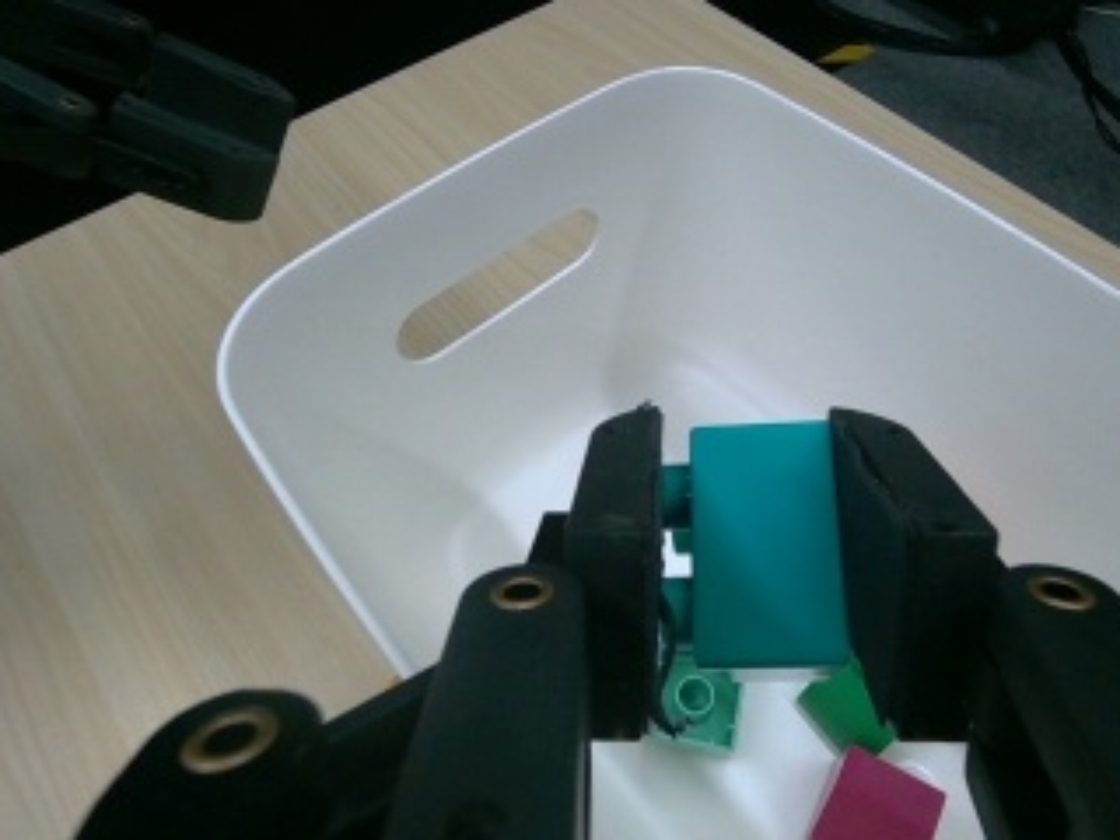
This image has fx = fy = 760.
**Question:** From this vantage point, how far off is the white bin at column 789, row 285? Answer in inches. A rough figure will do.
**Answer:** Somewhere near 11 in.

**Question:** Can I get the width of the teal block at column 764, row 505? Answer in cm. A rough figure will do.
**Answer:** Around 2 cm, I'd say.

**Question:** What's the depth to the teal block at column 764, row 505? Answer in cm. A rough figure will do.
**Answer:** 10 cm from the camera.

